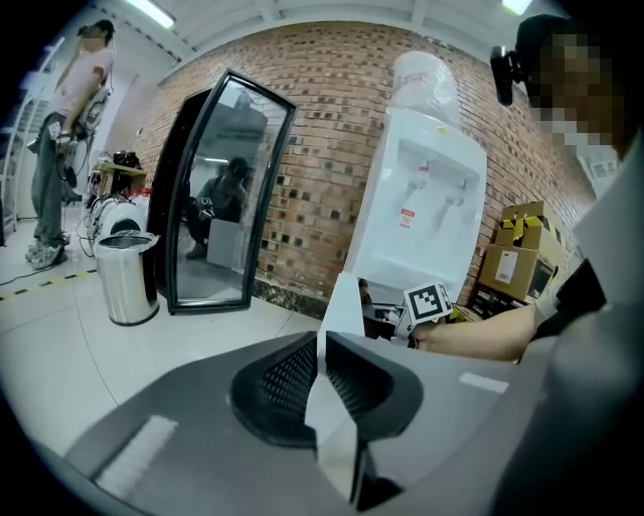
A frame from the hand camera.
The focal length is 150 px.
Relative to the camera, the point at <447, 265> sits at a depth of 32.4cm.
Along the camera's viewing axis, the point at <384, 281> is 33.3cm out.
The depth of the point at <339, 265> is 75.2cm.
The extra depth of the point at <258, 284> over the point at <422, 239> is 50.3cm.
